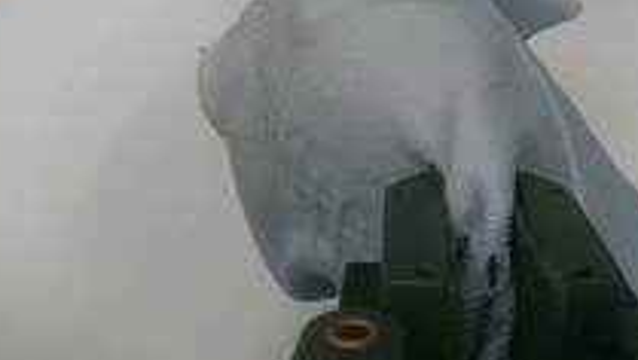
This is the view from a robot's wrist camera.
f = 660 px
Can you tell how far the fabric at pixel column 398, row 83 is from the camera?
Approximately 11.2 centimeters
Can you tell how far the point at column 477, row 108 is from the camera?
Approximately 10.5 centimeters
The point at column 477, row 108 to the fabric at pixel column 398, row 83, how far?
Approximately 1.5 centimeters
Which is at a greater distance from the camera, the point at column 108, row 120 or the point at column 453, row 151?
The point at column 108, row 120
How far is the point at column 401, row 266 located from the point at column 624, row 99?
Approximately 28.3 centimeters
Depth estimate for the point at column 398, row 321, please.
Approximately 7.3 centimeters
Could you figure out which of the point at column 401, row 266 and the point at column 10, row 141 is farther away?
The point at column 10, row 141
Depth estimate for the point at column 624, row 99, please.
Approximately 31.8 centimeters
